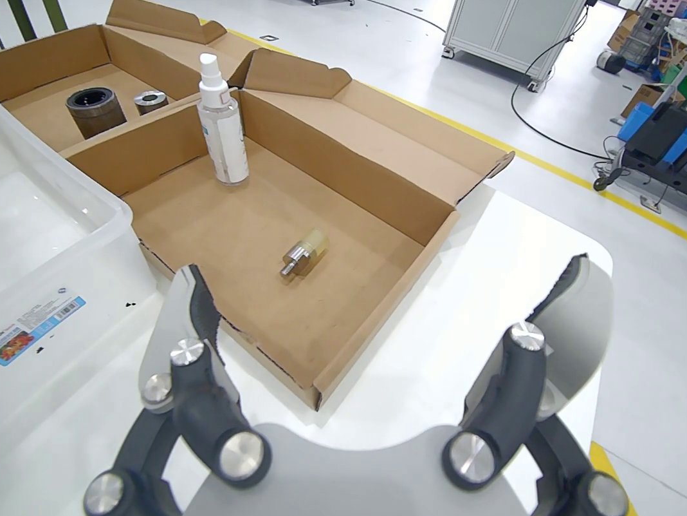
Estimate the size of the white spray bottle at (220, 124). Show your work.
Actual span ≈ 14.3 cm
Edges: (207, 54), (233, 185)
Span in the image = sqrt((233 - 207)^2 + (185 - 54)^2) = 134 px
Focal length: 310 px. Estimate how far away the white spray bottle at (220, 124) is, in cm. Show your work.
Distance from the camera = focal length * actual span / span in the image = 310 * 14.3 / 134 = 33.1 cm
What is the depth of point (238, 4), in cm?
283.5
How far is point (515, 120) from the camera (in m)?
2.112
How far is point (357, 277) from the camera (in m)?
0.328
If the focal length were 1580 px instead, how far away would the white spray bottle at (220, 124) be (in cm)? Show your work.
Distance from the camera = focal length * actual span / span in the image = 1580 * 14.3 / 134 = 168.6 cm
